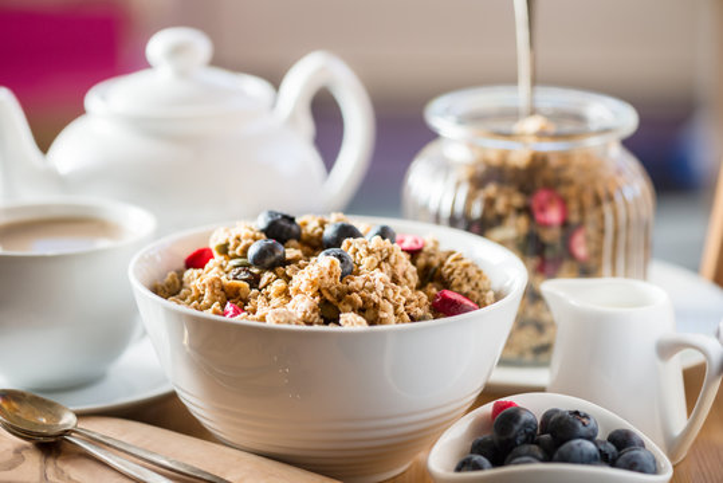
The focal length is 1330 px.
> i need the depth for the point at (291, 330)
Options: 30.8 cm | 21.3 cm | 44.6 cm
44.6 cm
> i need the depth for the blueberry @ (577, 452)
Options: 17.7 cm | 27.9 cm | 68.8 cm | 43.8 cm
43.8 cm
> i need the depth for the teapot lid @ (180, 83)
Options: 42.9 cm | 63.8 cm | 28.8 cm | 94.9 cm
63.8 cm
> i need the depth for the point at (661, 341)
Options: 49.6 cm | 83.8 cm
49.6 cm
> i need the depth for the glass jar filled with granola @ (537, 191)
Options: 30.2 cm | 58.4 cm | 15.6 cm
58.4 cm
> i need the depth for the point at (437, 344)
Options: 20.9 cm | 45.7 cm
45.7 cm
